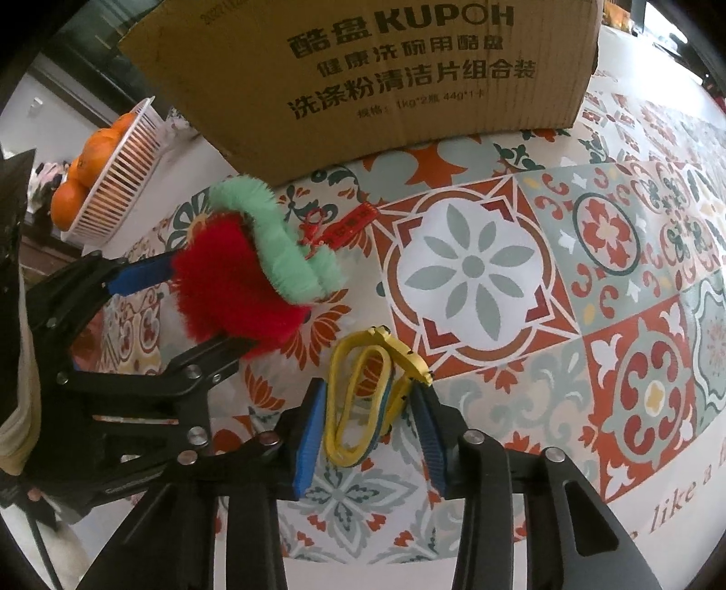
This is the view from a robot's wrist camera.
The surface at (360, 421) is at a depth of 131 mm.
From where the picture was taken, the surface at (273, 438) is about 76 mm away.
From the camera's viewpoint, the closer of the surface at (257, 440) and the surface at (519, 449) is the surface at (257, 440).
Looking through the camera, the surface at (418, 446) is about 121 mm away.
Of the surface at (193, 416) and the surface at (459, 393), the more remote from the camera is the surface at (459, 393).
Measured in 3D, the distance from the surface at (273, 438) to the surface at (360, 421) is 62 mm.
